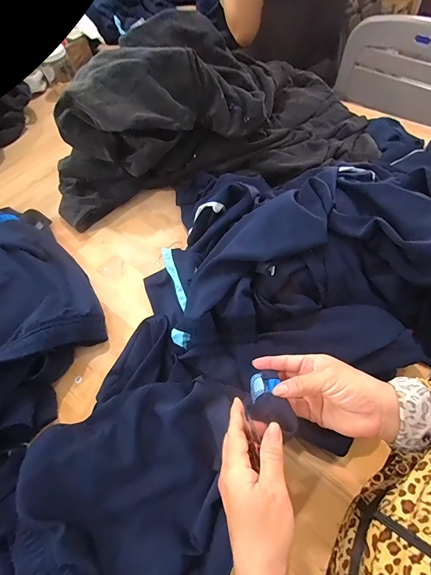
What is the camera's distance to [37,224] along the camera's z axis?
2.316 feet

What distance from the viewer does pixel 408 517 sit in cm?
24.1

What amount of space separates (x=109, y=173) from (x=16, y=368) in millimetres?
463

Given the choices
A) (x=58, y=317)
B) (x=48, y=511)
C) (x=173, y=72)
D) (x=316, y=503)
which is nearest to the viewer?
(x=48, y=511)

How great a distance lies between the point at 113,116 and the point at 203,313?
0.425 meters

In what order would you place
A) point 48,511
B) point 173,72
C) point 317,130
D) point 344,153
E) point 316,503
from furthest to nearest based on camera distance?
point 317,130 > point 344,153 > point 173,72 > point 316,503 > point 48,511

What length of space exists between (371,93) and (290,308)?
87.3 centimetres

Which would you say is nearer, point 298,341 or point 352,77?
point 298,341

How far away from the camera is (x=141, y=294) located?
1.995 ft

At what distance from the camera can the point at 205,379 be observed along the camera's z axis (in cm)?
48.1

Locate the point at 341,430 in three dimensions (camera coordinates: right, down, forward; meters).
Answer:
(0.127, 0.144, 0.307)

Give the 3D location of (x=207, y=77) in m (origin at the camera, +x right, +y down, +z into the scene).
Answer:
(-0.015, -0.401, 0.585)

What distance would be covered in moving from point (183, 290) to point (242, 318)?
0.123m

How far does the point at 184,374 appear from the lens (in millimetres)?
497

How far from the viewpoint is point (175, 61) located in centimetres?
56.0

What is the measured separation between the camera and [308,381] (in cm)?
31.0

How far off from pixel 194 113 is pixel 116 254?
0.332 metres

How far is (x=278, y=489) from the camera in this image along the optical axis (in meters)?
0.259

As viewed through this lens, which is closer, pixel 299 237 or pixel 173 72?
pixel 299 237

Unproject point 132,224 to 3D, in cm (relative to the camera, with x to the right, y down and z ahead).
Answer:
(-19.2, -14.6, 71.2)

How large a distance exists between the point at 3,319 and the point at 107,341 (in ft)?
0.554

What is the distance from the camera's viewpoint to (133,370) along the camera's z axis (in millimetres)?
514

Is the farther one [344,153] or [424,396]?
[344,153]
